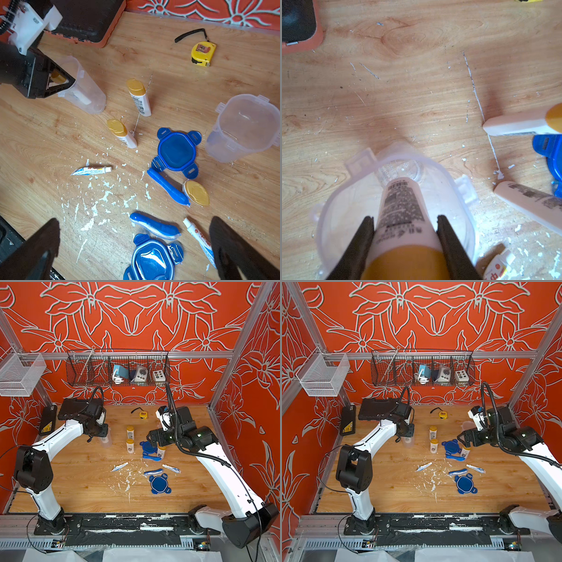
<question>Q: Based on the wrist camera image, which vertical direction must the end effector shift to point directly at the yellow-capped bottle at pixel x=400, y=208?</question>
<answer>up</answer>
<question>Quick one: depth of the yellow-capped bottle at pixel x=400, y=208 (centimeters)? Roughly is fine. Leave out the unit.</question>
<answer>9</answer>
